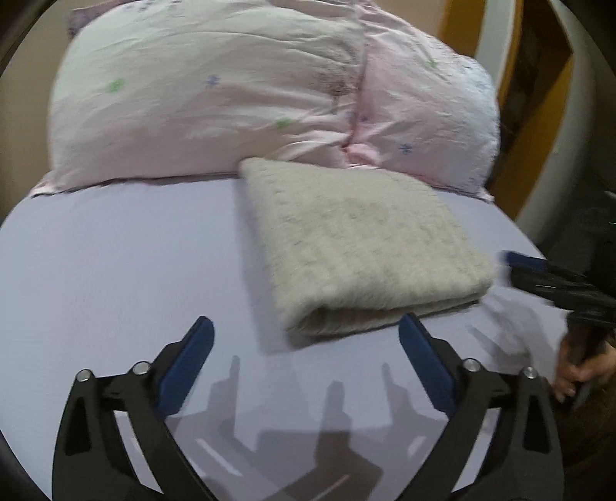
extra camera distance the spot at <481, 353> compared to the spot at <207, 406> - 2.6 in
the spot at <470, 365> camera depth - 2.5 in
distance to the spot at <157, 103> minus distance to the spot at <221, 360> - 2.8 in
